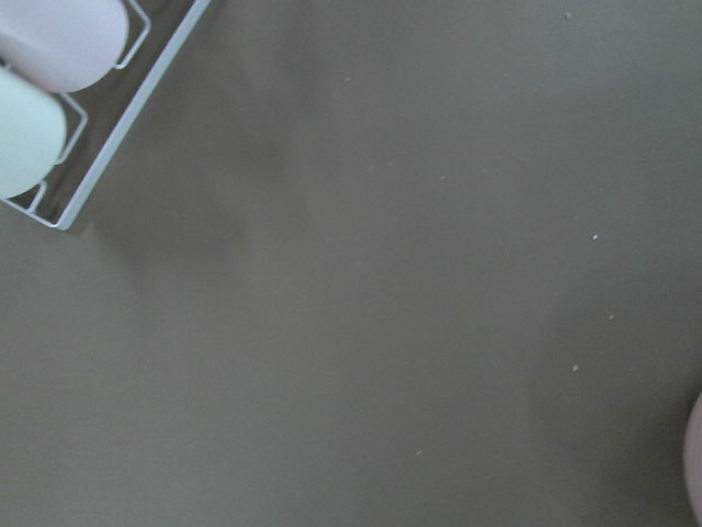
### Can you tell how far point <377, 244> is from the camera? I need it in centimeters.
It's 38.6 cm away.

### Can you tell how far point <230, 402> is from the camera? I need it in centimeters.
It's 37.5 cm away.

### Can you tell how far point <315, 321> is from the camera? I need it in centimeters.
It's 38.0 cm away.

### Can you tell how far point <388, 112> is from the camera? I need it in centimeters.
It's 39.7 cm away.

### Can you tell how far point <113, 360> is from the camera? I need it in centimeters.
It's 37.8 cm away.

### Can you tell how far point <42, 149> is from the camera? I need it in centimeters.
It's 29.9 cm away.

